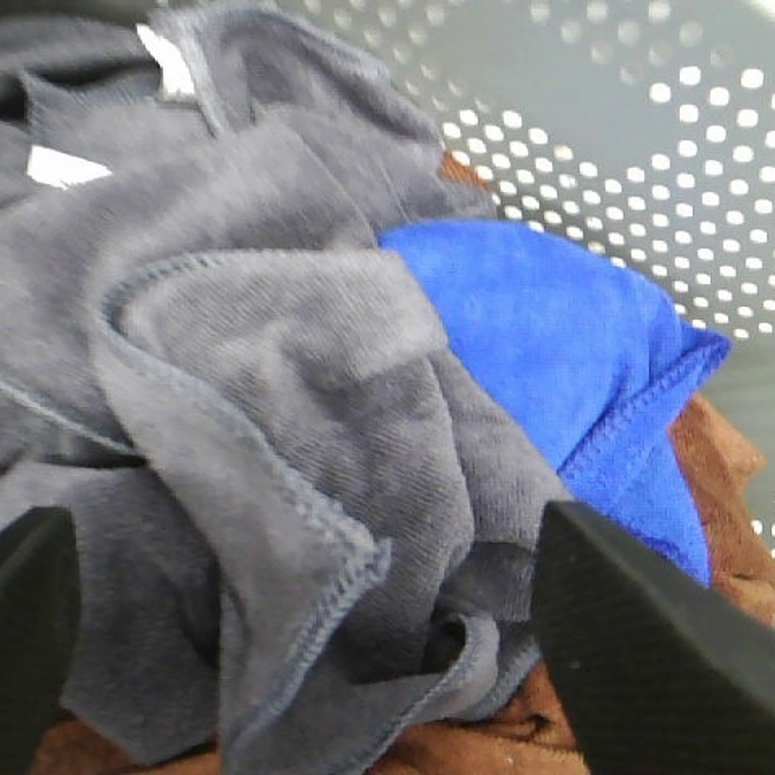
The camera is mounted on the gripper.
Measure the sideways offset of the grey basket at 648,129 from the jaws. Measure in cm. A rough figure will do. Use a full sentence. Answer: The left-right offset of the grey basket at 648,129 with respect to the end effector is 10cm to the right.
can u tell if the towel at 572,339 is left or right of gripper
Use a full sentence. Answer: From the hand's current position, the towel at 572,339 is to the right.
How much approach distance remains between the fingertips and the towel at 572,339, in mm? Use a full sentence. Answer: Along where the gripper points, the separation between its tips and the towel at 572,339 is 131mm.
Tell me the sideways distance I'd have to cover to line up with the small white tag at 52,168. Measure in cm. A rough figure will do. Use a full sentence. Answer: With respect to the gripper tips, the lateral displacement of the small white tag at 52,168 is 6cm to the left.
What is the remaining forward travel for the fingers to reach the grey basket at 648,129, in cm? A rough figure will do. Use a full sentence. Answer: Projected onto the approach axis, the distance from the fingertips to the grey basket at 648,129 comes to 13cm.
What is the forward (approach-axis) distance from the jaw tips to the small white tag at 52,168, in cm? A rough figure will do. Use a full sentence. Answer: The axial distance from the jaws to the small white tag at 52,168 is 11cm.
